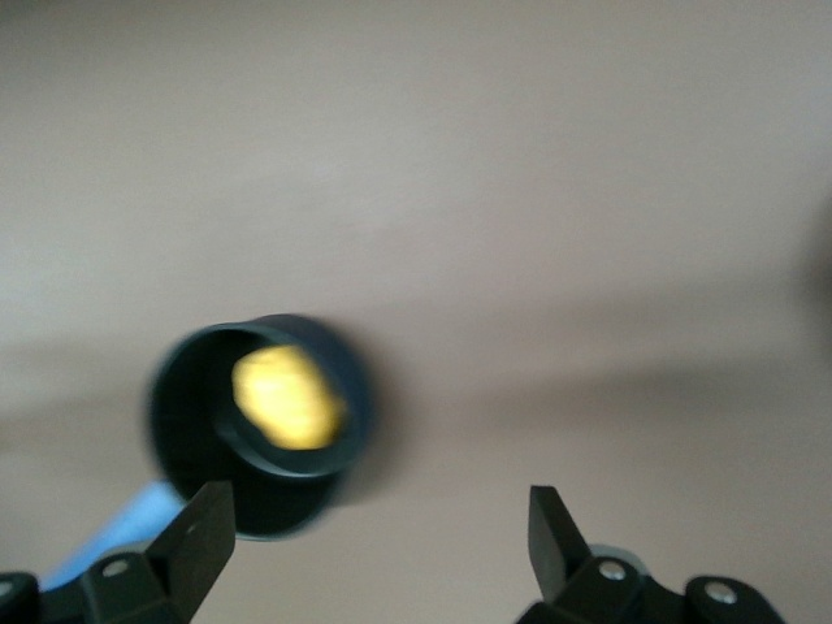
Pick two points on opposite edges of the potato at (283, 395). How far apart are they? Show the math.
Actual size ≈ 10.2 cm
Edges: (252, 353), (323, 448)
Apparent size = √((323 - 252)² + (448 - 353)²) = 119 px
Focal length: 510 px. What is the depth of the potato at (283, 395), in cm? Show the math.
Depth = focal length · actual size / apparent size = 510 · 10.2 / 119 = 43.7 cm
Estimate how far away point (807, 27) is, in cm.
33.8
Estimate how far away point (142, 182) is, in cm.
45.1
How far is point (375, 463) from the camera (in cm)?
44.7
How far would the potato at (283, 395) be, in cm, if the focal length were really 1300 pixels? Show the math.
Depth = focal length · actual size / apparent size = 1300 · 10.2 / 119 = 111.4 cm
